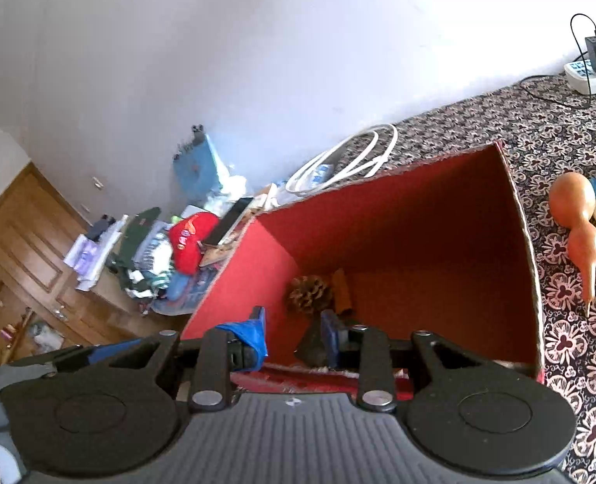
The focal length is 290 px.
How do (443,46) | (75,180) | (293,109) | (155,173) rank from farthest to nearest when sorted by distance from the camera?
(75,180) > (155,173) > (293,109) > (443,46)

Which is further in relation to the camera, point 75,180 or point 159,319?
point 75,180

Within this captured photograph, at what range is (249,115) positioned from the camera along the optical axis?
74.7cm

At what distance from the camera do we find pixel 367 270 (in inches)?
13.98

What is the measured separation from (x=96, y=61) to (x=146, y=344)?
1180 mm

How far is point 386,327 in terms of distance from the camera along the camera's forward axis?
283 mm

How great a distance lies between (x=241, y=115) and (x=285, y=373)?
756 mm

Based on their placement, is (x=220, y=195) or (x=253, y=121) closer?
(x=253, y=121)

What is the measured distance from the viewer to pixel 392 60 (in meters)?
0.51

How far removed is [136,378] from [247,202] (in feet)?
2.29

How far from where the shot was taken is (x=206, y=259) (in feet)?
2.23

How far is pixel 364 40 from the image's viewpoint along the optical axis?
49.3 centimetres

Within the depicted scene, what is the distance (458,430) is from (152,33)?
970mm

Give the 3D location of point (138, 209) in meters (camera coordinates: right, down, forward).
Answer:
(-0.863, -0.176, 1.392)

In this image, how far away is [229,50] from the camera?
1.990 feet

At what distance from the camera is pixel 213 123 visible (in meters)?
0.81

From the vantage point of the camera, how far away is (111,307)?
102.7 cm

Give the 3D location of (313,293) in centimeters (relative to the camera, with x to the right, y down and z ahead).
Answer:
(1.8, 6.0, 33.7)

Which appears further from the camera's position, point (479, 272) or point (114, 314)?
point (114, 314)

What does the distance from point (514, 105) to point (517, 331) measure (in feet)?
1.41

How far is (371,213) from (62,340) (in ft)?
8.34

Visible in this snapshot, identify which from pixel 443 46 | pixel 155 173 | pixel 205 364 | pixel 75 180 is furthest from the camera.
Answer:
pixel 75 180

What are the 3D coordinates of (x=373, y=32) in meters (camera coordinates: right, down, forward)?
(0.159, -0.437, 0.473)
